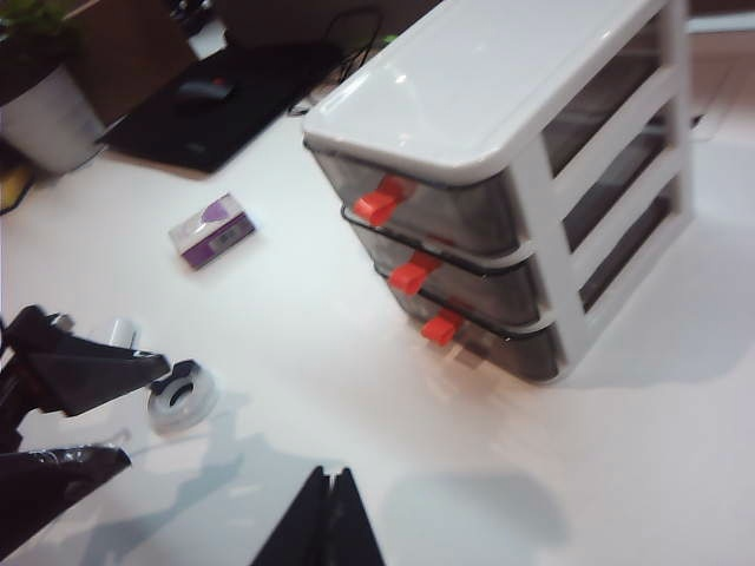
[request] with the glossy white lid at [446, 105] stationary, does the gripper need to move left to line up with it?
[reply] no
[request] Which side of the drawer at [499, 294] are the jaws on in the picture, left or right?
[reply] left
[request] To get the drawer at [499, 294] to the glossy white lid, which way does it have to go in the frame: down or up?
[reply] up
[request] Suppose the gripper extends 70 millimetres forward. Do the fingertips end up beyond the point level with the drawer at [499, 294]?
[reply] no
